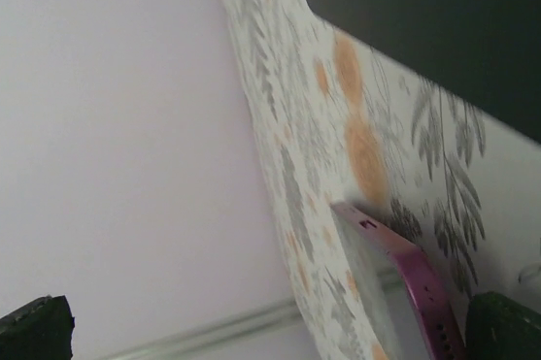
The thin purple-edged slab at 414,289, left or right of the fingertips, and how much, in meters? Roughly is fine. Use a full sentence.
The left/right gap between the gripper fingers and the thin purple-edged slab at 414,289 measures 0.04 meters right.
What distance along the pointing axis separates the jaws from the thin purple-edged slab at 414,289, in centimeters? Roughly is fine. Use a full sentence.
In the gripper's forward direction, the gap from the tips to the thin purple-edged slab at 414,289 measures 1 centimeter.
